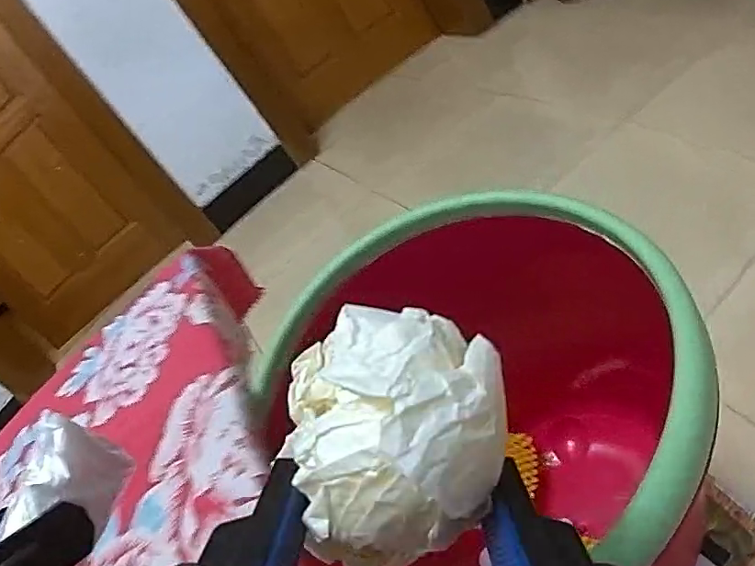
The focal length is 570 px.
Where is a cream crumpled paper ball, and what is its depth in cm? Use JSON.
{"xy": [399, 436], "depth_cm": 10.7}
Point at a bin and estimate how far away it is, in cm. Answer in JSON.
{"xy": [665, 464], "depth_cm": 16.2}
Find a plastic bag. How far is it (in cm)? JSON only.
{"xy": [63, 473], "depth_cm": 15.1}
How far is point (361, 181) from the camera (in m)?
1.622
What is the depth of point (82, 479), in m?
0.154
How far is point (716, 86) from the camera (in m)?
1.103
